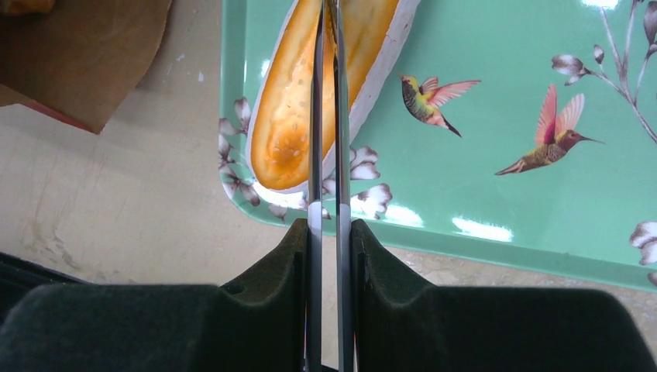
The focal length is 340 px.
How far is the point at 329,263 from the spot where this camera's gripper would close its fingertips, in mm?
146

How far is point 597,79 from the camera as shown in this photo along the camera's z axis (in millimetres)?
215

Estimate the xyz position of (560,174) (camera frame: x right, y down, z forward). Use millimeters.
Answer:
(160, -11, 234)

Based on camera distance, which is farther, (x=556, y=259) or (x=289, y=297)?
(x=556, y=259)

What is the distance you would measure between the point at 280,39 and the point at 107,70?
15.3 cm

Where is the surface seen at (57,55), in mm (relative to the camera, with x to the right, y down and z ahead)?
(-215, -105, 256)

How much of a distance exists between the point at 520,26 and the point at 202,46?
8.98 inches

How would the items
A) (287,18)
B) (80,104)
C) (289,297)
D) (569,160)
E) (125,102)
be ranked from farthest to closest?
(125,102) > (80,104) > (569,160) > (287,18) > (289,297)

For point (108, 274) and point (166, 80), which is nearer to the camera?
point (166, 80)

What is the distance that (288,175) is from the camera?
0.223 m

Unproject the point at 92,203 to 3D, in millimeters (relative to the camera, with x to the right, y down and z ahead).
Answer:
(-231, 12, 315)

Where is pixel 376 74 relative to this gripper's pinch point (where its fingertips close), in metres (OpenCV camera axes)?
(0.027, -0.086, 0.054)

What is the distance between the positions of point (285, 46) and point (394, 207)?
14.0 cm

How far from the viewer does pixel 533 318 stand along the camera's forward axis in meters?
0.033

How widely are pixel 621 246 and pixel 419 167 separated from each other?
0.158m

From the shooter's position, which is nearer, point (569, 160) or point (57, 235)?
point (569, 160)

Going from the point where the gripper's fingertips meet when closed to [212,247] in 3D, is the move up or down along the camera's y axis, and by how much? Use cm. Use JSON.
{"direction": "down", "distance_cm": 3.6}

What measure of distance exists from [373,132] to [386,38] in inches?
2.78

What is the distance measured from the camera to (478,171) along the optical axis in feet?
0.800

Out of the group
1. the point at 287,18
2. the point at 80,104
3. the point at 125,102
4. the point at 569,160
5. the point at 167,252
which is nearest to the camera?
the point at 287,18

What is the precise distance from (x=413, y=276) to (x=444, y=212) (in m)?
0.183

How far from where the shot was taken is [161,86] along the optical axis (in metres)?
0.273

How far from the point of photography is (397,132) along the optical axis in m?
0.246

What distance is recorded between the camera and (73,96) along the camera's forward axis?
9.93 inches

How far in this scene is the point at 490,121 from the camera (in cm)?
23.3

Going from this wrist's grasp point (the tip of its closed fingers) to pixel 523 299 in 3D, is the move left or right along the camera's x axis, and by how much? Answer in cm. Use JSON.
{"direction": "right", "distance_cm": 2.1}

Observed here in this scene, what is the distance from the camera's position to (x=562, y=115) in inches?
8.83
